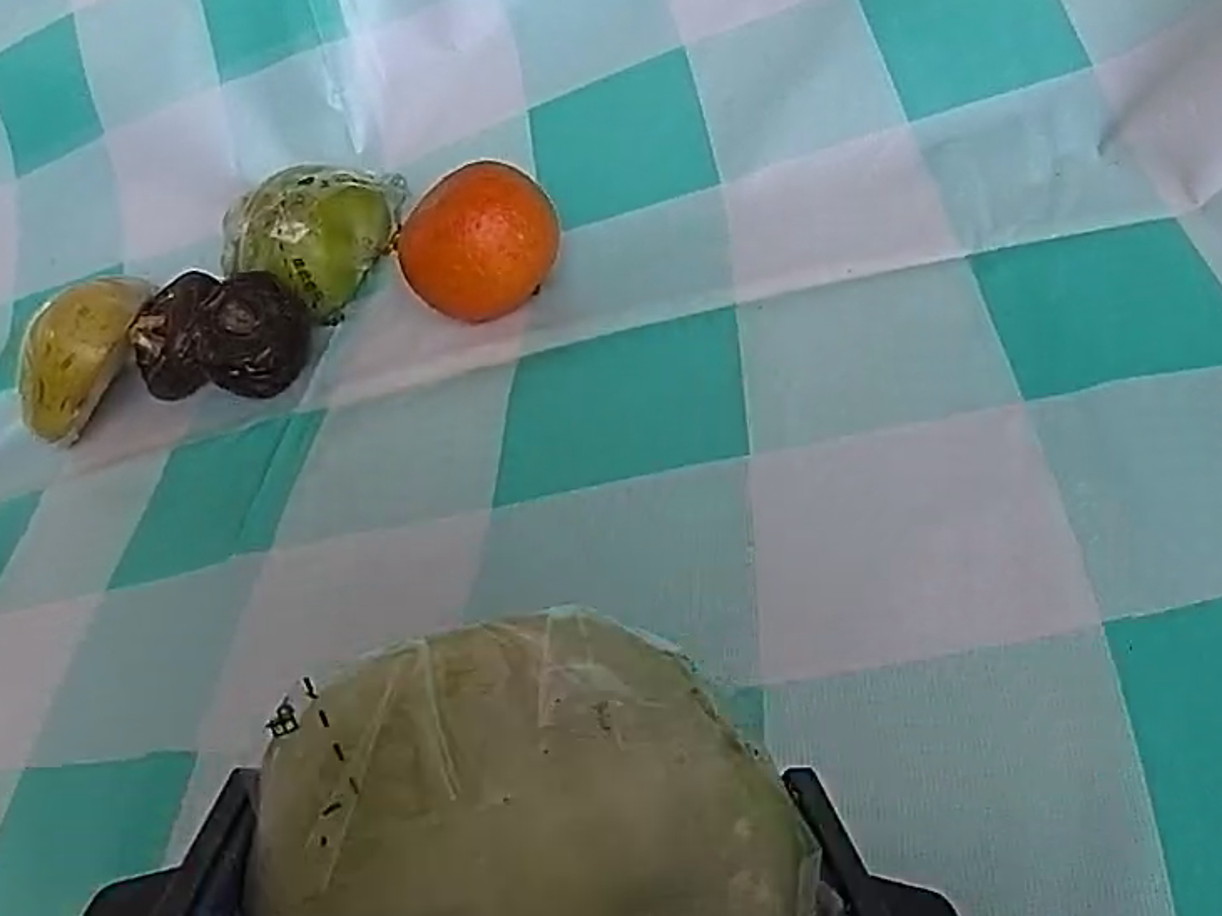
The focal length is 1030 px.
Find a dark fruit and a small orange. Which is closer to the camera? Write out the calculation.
Dark fruit: pixel (251, 331), depth ≈ 29.6 cm
Small orange: pixel (475, 248), depth ≈ 26.4 cm
Compare the depths: 26.4 < 29.6
Closer to the camera: small orange
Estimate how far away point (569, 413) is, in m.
0.240
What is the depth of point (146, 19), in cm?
35.1
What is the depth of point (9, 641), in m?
0.269
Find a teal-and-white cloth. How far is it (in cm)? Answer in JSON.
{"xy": [1189, 136], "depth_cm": 20.3}
